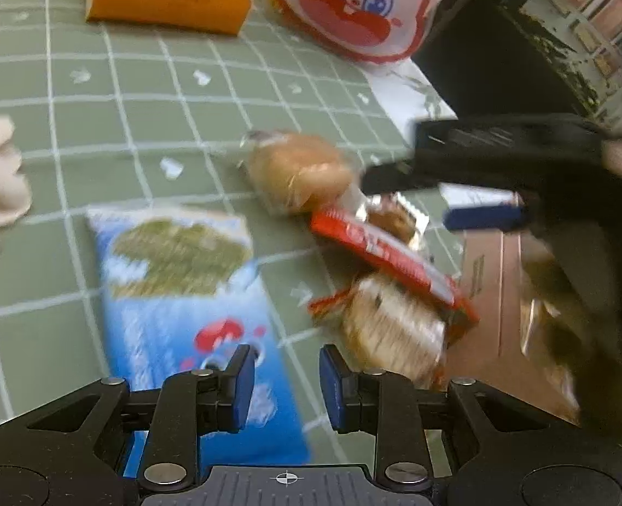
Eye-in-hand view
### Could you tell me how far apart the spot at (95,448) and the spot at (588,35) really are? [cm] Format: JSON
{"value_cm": 253.1}

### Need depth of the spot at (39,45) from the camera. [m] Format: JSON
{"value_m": 0.235}

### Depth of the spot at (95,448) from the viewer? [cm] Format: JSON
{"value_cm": 6.2}

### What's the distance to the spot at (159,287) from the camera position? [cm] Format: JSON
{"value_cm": 18.4}

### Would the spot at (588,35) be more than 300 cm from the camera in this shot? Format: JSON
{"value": false}

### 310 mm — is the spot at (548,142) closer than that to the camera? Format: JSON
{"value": true}

